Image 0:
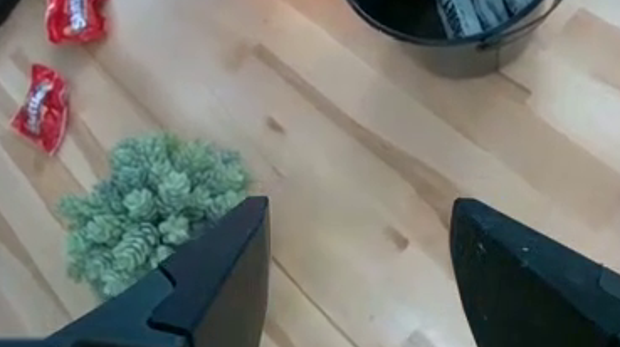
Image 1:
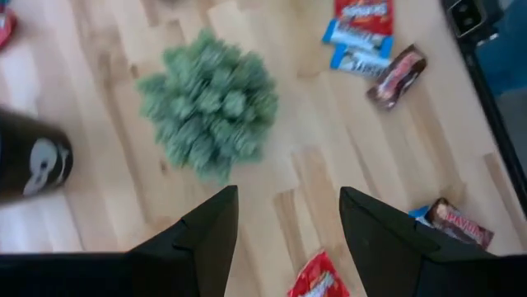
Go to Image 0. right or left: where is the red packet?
Left
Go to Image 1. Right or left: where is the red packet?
Right
